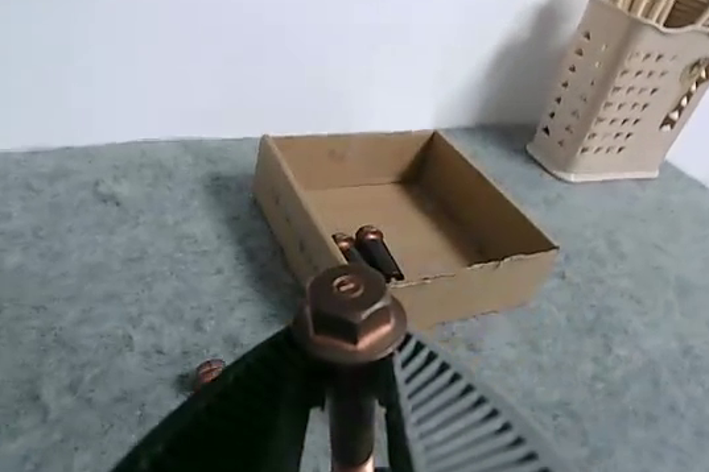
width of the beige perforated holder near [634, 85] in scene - 149mm
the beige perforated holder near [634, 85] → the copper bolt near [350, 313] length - 549mm
